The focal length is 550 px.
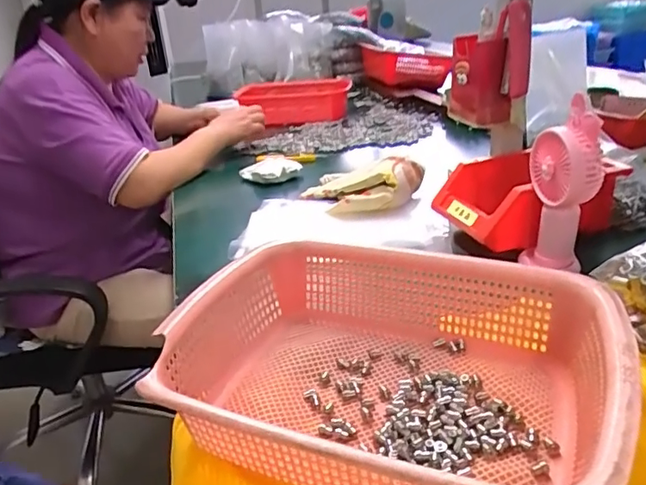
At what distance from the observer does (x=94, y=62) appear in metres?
1.050

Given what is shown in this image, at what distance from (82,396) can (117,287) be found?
0.516m

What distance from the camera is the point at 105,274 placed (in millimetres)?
1068

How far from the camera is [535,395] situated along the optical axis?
39.0cm

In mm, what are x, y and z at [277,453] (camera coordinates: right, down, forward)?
(-27, 124, 317)

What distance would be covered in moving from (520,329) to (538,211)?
20.2 cm

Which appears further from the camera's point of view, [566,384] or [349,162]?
[349,162]

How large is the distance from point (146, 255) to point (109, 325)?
0.184 m

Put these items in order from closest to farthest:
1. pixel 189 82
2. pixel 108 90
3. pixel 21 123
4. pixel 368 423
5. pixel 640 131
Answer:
1. pixel 368 423
2. pixel 640 131
3. pixel 21 123
4. pixel 108 90
5. pixel 189 82

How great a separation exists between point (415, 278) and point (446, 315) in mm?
40

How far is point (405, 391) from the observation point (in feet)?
1.342

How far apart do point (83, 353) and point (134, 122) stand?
1.566ft

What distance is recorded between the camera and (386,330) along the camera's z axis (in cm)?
47.8

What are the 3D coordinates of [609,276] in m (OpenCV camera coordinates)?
(0.219, 0.027, 0.422)

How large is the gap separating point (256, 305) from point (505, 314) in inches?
8.05

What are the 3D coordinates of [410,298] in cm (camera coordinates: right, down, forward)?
(7.4, 4.8, 46.7)

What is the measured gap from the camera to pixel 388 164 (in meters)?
0.727

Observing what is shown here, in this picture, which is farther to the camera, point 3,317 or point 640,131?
point 3,317

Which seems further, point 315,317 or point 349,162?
point 349,162

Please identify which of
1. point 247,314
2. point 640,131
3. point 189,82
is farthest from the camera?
point 189,82

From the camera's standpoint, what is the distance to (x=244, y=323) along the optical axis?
451mm

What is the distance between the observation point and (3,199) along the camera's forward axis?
39.10 inches

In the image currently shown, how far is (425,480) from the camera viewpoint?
0.256 meters
